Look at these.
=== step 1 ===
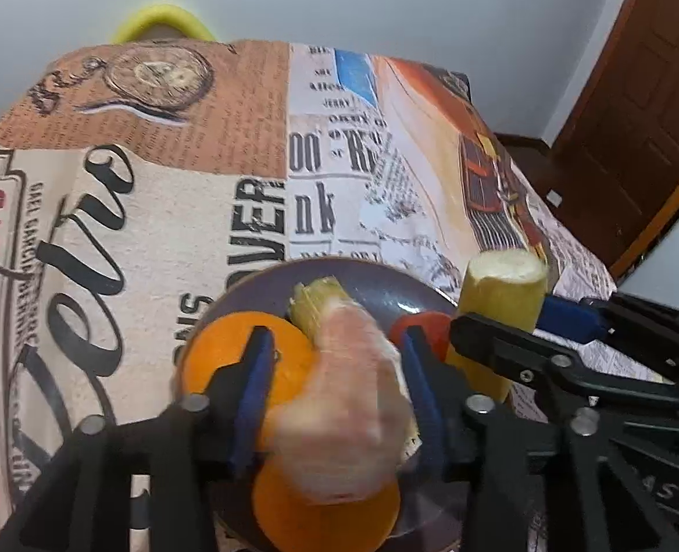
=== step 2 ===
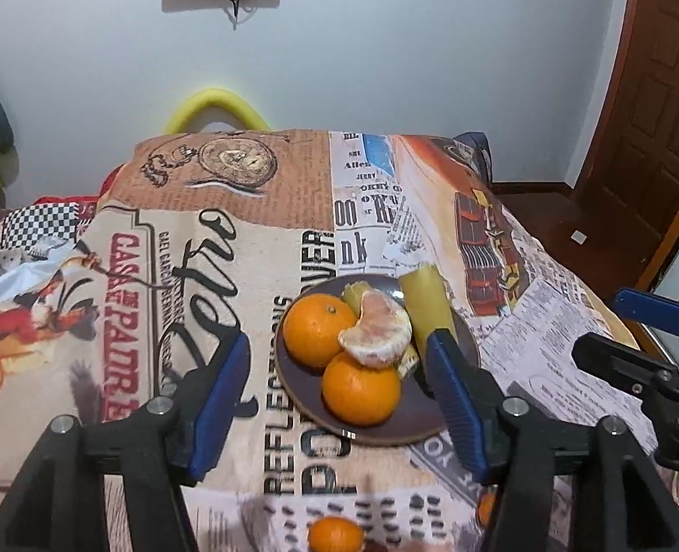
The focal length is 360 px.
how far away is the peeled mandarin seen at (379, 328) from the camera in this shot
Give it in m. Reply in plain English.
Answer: Close to 0.278 meters.
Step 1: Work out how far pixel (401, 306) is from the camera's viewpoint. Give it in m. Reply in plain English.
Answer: Approximately 0.230 meters.
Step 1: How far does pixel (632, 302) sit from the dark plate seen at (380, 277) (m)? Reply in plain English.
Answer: About 0.159 meters.
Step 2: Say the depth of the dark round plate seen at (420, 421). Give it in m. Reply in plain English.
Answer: I'd say 0.278 meters.
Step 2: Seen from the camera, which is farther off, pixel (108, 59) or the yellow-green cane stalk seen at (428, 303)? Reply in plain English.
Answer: Pixel (108, 59) is farther.
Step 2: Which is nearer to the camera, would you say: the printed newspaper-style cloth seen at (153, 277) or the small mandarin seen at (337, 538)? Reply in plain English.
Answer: The small mandarin is in front.
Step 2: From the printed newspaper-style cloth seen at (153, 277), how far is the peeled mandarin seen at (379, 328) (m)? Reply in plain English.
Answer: Just about 0.261 meters.
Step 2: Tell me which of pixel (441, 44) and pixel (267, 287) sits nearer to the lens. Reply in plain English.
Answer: Pixel (267, 287) is closest.
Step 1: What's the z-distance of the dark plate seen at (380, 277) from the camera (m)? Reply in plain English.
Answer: 0.238 meters from the camera.
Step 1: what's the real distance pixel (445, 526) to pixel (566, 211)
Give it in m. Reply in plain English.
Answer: Best guess: 1.870 meters.
